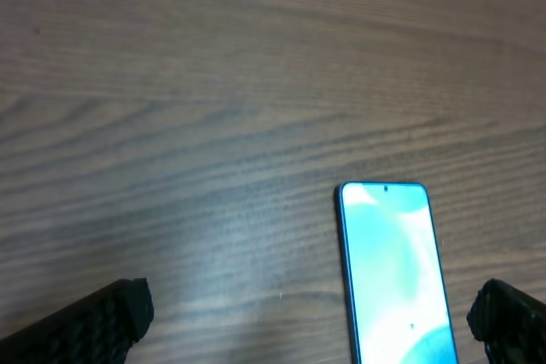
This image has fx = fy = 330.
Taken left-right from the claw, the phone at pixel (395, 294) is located 64 millimeters to the right.
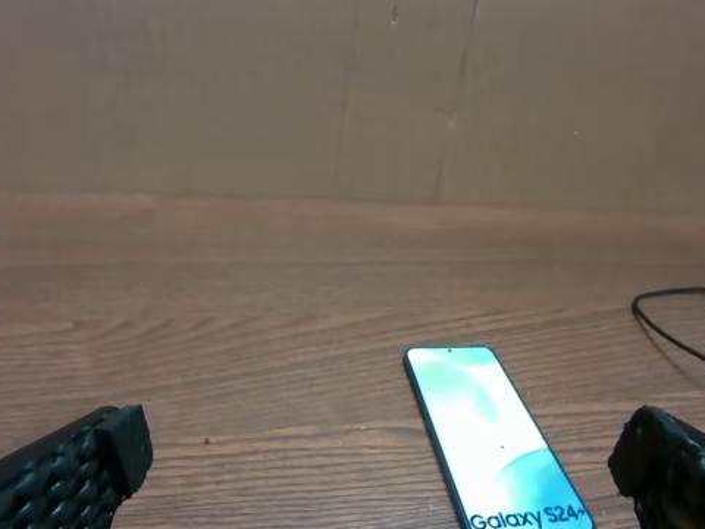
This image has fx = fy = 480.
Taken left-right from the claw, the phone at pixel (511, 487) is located 87 millimeters to the right.
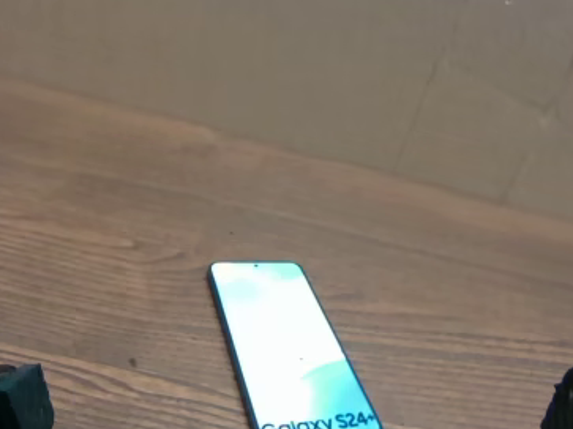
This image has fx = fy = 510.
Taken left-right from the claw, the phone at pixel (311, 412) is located 19 millimeters to the right.
